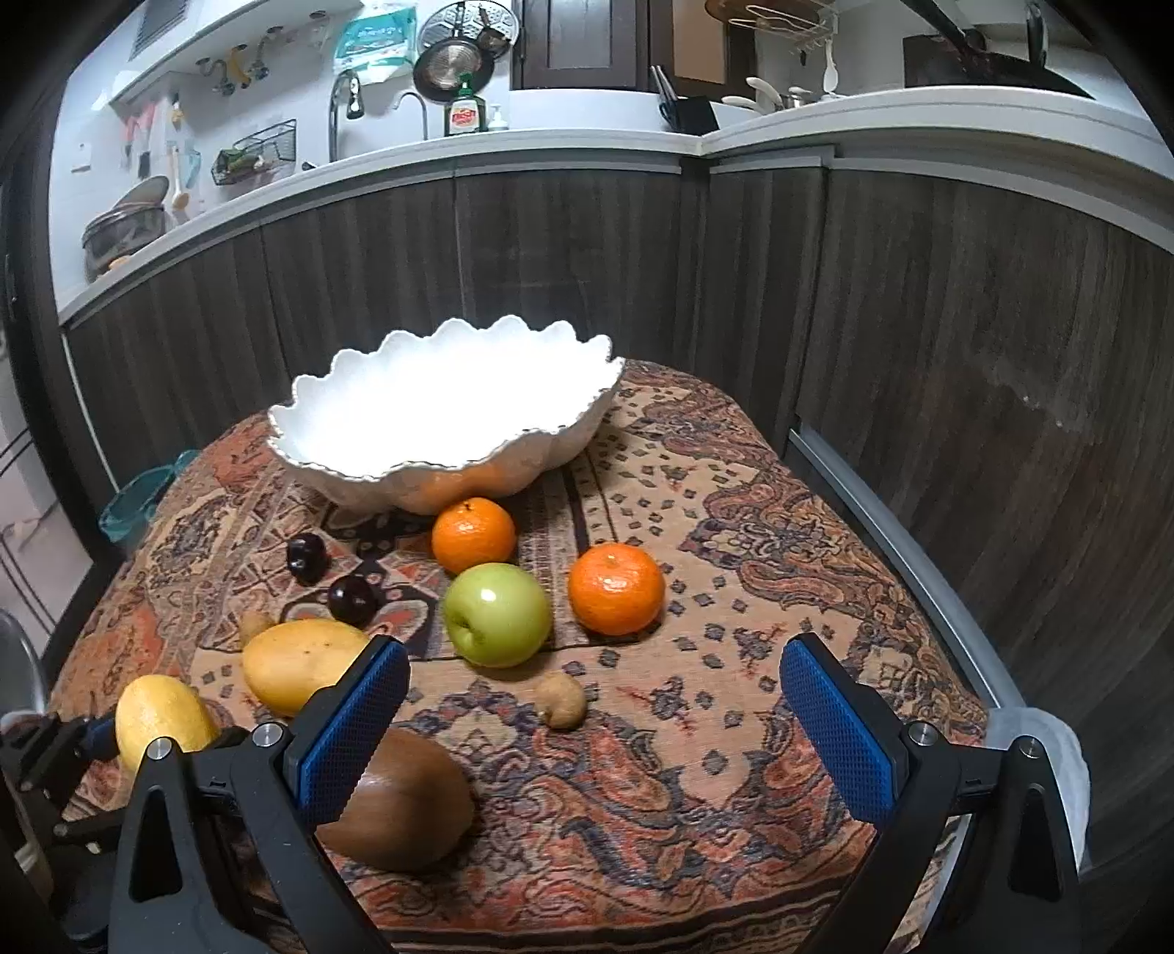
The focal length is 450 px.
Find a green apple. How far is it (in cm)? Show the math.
Pixel: (495, 607)
Endpoints: (481, 564), (514, 665)
Apparent size = sqrt((514 - 481)**2 + (665 - 564)**2) = 106 px
True size ~ 4.6 cm
Depth = focal length * true size / apparent size = 450 * 4.6 / 106 = 19.5 cm
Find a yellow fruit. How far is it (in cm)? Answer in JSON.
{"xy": [299, 657], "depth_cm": 15.8}
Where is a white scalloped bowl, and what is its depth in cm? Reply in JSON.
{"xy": [417, 425], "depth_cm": 37.8}
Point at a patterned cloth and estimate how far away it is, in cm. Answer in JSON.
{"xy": [687, 820], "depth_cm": 13.9}
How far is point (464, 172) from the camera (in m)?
0.594
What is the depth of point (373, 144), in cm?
85.4
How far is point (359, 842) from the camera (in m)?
0.099
